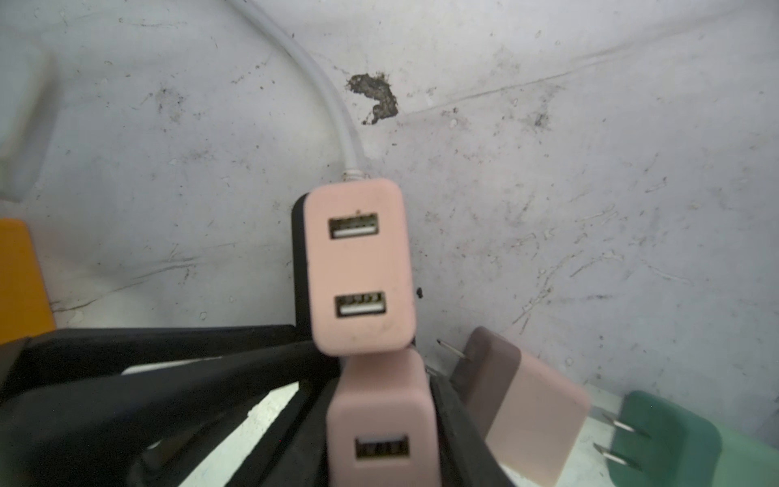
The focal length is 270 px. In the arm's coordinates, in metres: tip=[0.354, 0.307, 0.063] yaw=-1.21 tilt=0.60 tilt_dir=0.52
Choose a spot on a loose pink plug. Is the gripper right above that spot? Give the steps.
Loose pink plug: at (526, 414)
Going straight down, the gripper lands at: (381, 392)
Error right in the image ≈ 0.055 m
Error up in the image ≈ -0.013 m
Image right, in the arm's axes = (cos(yaw), sin(yaw)) = (cos(-1.21), sin(-1.21)) = (0.353, -0.936)
Image up, in the arm's axes = (-sin(yaw), cos(yaw)) = (0.936, 0.353)
Move = error right × image right + error up × image up = 0.055 × (0.353, -0.936) + (-0.013) × (0.936, 0.353) = (0.007, -0.056) m
Goal = tip + move = (0.354, 0.307) + (0.007, -0.056) = (0.361, 0.251) m
Distance to move = √(0.007² + (-0.056)²) = 0.056 m
Lined up (within 0.02 m)? 0.056 ≥ 0.02, so no
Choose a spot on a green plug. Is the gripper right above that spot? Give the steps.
Green plug: at (670, 443)
Going straight down, the gripper lands at: (381, 392)
Error right in the image ≈ 0.110 m
Error up in the image ≈ -0.023 m
Image right, in the arm's axes = (cos(yaw), sin(yaw)) = (cos(-1.21), sin(-1.21)) = (0.353, -0.936)
Image up, in the arm's axes = (-sin(yaw), cos(yaw)) = (0.936, 0.353)
Move = error right × image right + error up × image up = 0.110 × (0.353, -0.936) + (-0.023) × (0.936, 0.353) = (0.017, -0.111) m
Goal = tip + move = (0.354, 0.307) + (0.017, -0.111) = (0.371, 0.196) m
Distance to move = √(0.017² + (-0.111)²) = 0.112 m
Lined up (within 0.02 m)? 0.112 ≥ 0.02, so no
